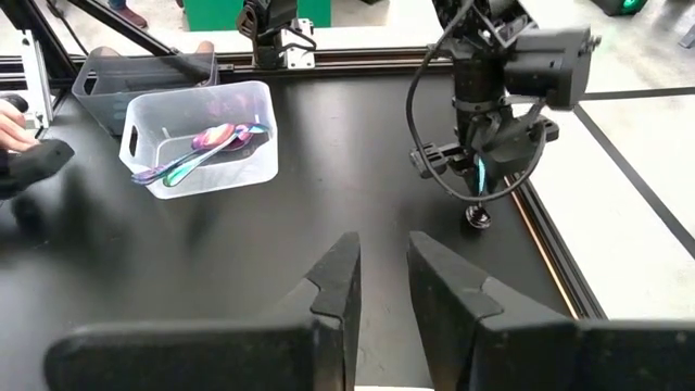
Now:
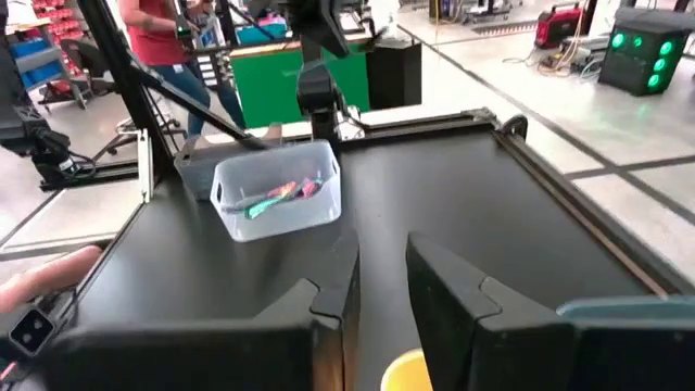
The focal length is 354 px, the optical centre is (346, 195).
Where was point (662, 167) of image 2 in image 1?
[606, 100]
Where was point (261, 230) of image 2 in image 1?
[184, 190]
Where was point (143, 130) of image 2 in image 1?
[26, 32]
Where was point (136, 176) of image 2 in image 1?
[25, 87]
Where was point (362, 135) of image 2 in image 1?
[311, 63]
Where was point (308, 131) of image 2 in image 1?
[250, 51]
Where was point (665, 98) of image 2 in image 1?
[634, 21]
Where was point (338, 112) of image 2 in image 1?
[286, 32]
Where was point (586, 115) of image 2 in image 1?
hidden
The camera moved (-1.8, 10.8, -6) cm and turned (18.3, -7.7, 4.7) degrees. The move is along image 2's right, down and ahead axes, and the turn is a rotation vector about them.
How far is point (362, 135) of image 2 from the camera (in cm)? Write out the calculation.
Match in image 1: (311, 63)
Lens distortion: small
Without the rotation = (311, 63) rotated by (-18.3, 7.7, -4.7) degrees = (354, 183)
Parallax in y = 183 - 135 = 48 px
Pixels from centre = 183 - 195 = -12 px
Depth = (focal length * move down - pixels from centre * move ahead) / parallax = (354 * 10.8 - (-12) * (-6)) / 48 = (3823.2 - 72) / 48 = 3751.2 / 48 = 78.1 cm
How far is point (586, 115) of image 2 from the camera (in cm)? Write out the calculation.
Match in image 1: hidden, so can't triangulate
Depth ≈ 279.9 cm
